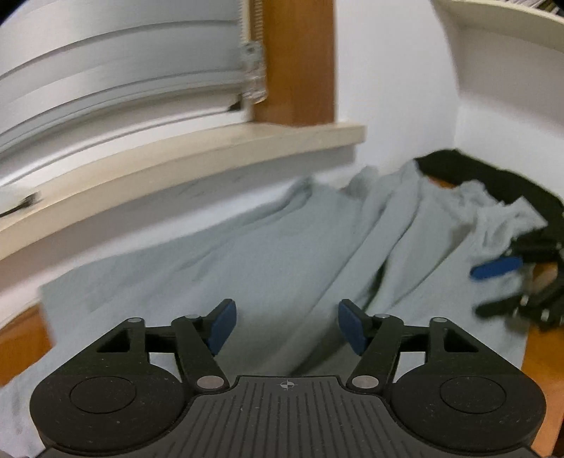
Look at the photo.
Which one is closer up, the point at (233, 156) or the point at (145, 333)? point at (145, 333)
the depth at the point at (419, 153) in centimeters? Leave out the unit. 56.7
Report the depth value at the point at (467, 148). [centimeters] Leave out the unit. 67.5
